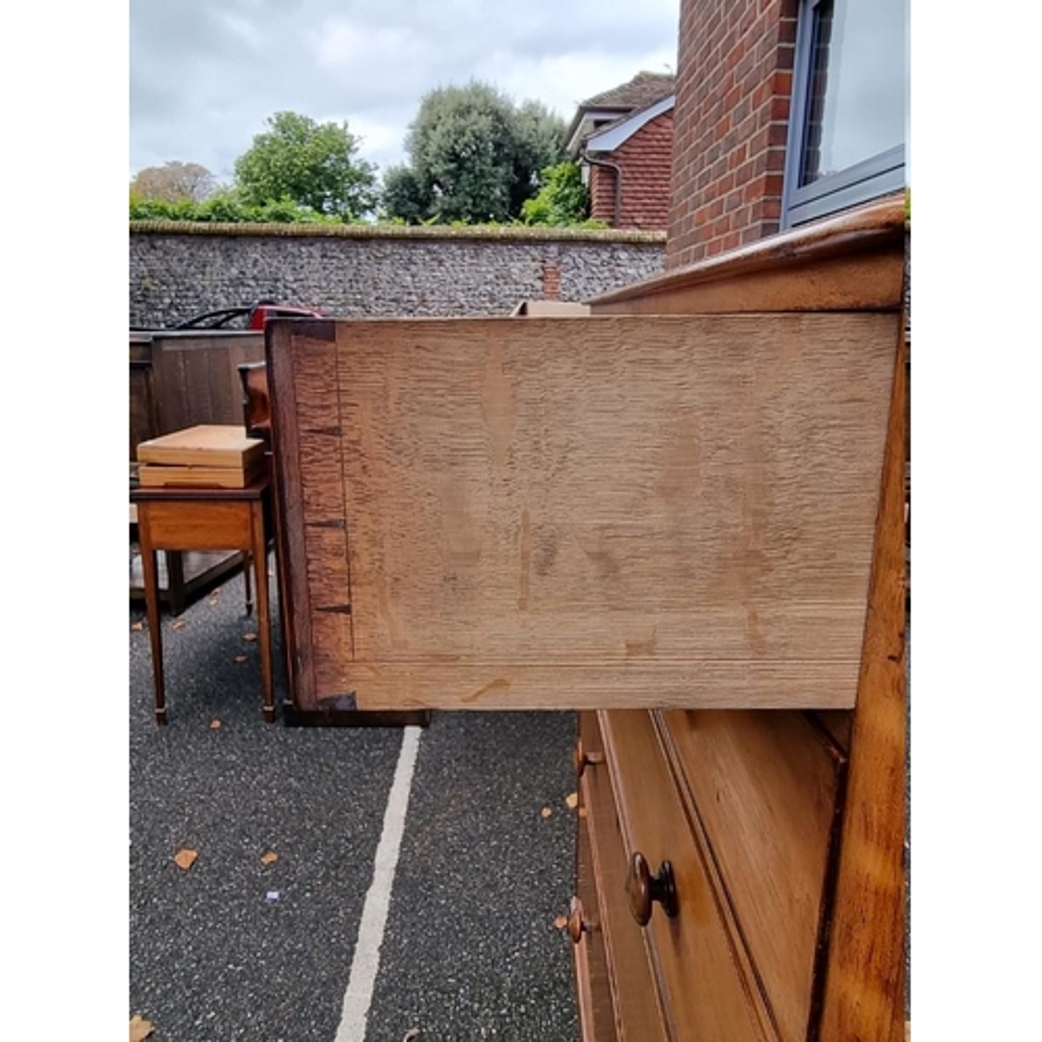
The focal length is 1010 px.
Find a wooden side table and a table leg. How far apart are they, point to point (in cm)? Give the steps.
Wooden side table: pixel (205, 534), depth ≈ 316.2 cm
Table leg: pixel (263, 605), depth ≈ 322.0 cm
Gap in the image plane ≈ 28.1 cm
Depth gap = 322.0 − 316.2 = 5.8 cm
Distance = √(gap in the image plane² + depth gap²) = √(28.1² + 5.8²) = 28.7 cm
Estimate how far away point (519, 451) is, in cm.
173.1
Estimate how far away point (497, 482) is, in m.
1.734
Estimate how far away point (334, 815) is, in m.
3.047
